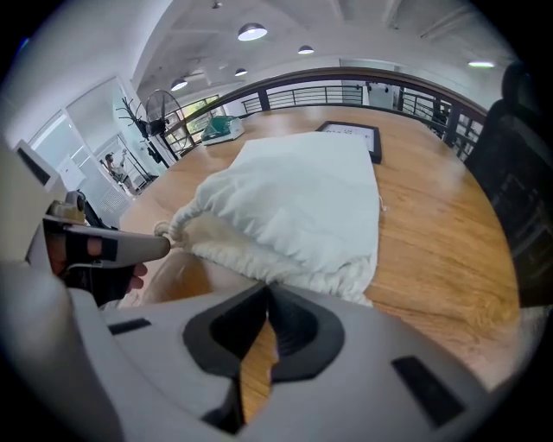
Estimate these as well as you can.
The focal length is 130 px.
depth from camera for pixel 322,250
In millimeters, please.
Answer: 113 mm
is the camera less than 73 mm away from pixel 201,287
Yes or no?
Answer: no
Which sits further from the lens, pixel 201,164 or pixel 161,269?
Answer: pixel 201,164
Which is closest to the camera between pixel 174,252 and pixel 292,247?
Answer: pixel 292,247
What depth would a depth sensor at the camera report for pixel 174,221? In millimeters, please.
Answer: 138 mm
